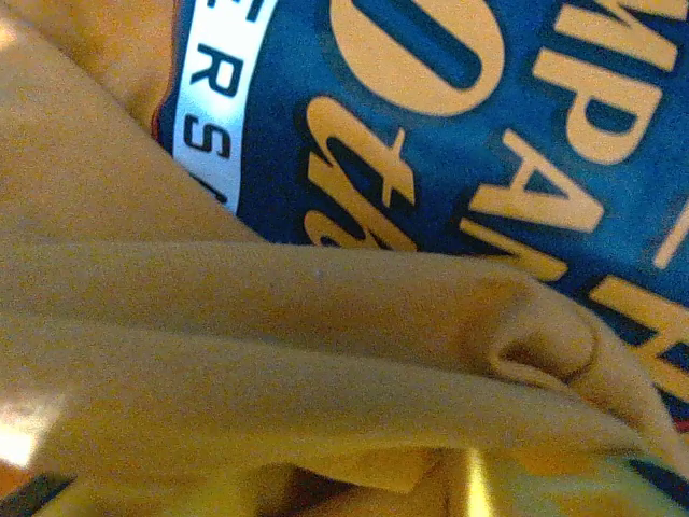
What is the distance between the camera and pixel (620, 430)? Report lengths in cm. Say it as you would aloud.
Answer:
seven centimetres
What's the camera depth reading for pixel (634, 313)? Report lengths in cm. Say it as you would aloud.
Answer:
eight centimetres
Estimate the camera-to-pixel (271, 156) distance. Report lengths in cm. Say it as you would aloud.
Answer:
nine centimetres
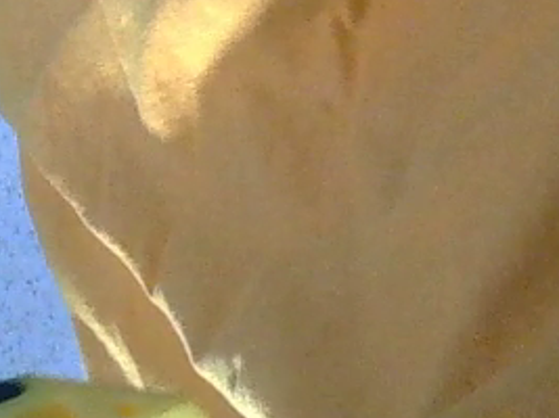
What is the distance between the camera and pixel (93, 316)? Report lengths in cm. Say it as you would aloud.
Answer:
thirty-two centimetres
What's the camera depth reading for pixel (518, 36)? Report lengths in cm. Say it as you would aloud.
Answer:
eighteen centimetres
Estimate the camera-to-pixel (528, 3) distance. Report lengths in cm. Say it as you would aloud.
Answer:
eighteen centimetres
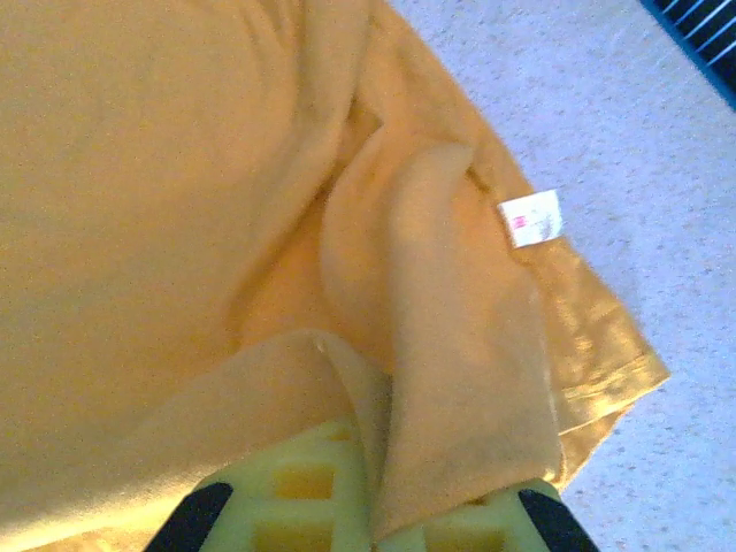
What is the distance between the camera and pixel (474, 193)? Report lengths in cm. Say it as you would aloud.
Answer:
twenty-nine centimetres
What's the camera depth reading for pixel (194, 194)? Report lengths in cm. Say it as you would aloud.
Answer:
twenty-five centimetres
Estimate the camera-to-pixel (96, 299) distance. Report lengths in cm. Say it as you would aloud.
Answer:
twenty-one centimetres
